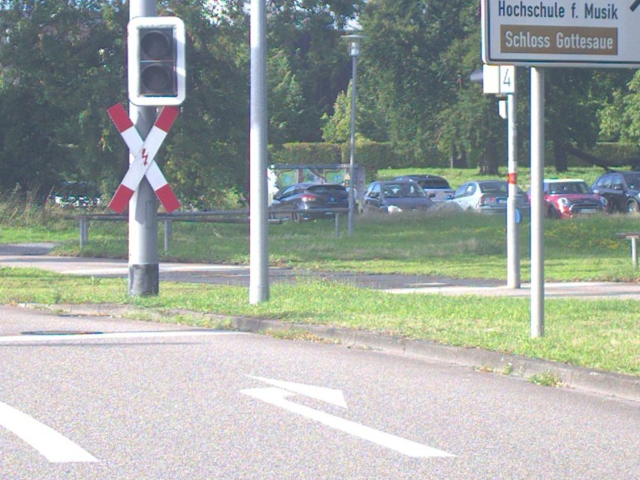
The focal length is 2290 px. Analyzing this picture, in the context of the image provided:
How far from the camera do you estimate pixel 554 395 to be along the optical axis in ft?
52.2

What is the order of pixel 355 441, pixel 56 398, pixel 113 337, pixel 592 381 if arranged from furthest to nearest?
1. pixel 113 337
2. pixel 592 381
3. pixel 56 398
4. pixel 355 441

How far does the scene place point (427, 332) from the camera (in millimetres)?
19907

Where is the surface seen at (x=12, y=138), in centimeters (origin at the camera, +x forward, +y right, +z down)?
(5645, -760, -248)

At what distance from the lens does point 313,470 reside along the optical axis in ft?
38.0

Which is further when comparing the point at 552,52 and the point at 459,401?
the point at 552,52

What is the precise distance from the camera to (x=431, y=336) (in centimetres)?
1959

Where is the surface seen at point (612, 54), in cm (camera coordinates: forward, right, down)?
(1937, 247, -156)

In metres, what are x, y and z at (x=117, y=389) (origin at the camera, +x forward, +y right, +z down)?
(15.75, -1.40, 1.02)

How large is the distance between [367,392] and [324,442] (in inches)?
115

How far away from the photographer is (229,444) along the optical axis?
12.7 meters

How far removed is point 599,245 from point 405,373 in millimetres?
28420

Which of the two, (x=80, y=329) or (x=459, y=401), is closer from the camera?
(x=459, y=401)

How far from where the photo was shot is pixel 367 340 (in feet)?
65.8

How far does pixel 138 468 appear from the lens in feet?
37.8

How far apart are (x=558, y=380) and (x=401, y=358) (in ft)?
8.24

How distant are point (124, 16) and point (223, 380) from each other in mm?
35476

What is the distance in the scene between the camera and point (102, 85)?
53717 millimetres

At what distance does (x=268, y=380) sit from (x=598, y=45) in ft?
15.3

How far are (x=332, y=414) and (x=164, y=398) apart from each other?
4.84ft

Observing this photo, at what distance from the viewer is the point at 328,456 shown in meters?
12.1

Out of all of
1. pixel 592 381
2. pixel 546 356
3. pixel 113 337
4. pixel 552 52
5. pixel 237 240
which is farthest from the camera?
pixel 237 240

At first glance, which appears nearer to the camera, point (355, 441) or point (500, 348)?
point (355, 441)
